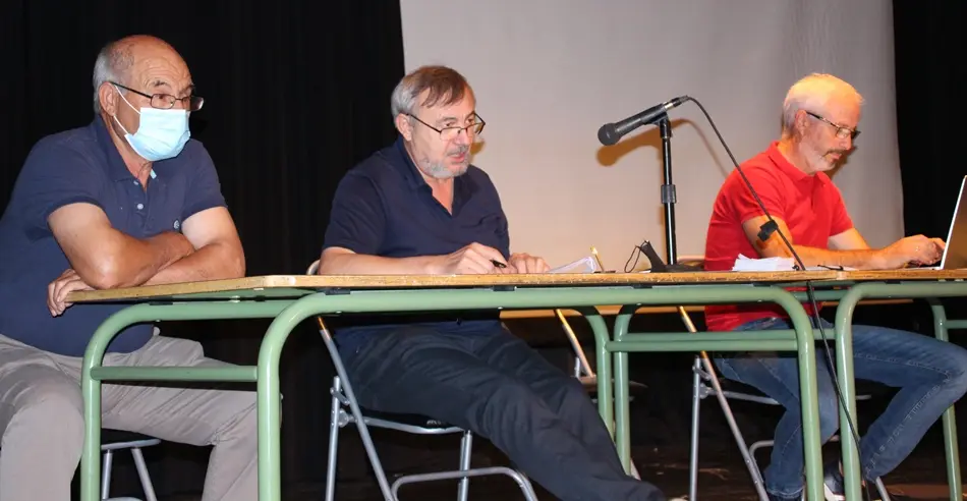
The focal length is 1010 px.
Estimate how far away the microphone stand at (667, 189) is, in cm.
246.7
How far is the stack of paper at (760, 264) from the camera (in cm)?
216.4
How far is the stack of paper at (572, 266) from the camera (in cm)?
193.3
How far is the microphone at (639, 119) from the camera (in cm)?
247.1
